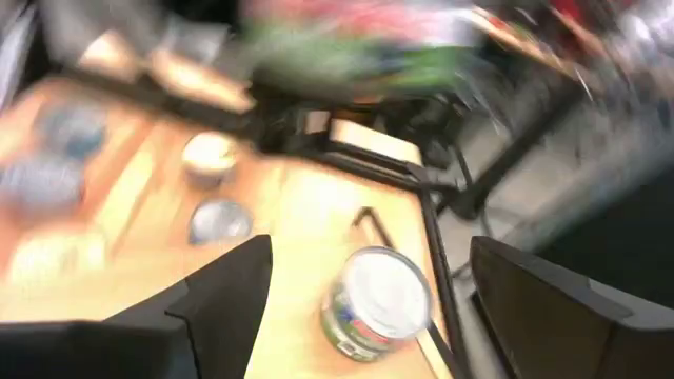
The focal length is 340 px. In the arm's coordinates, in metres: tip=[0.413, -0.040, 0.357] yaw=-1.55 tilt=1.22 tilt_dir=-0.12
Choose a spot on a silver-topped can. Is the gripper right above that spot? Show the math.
Silver-topped can: at (374, 300)
Spot straight below the gripper: below the picture
Offset right in the picture: about 0.075 m
Offset up in the picture: about 0.074 m
Picture right, in the arm's axes = (cos(yaw), sin(yaw)) = (cos(-1.55), sin(-1.55)) = (0.021, -1.000)
Picture up, in the arm's axes = (-sin(yaw), cos(yaw)) = (1.000, 0.021)
Move = offset right * picture right + offset up * picture up = 0.075 * (0.021, -1.000) + 0.074 * (1.000, 0.021) = (0.076, -0.073) m
New position = tip + move = (0.413, -0.040) + (0.076, -0.073) = (0.489, -0.113) m
Length of the move = sqrt(0.076^2 + (-0.073)^2) = 0.105 m
Lined up (within 0.02 m)? 0.105 >= 0.02, so no
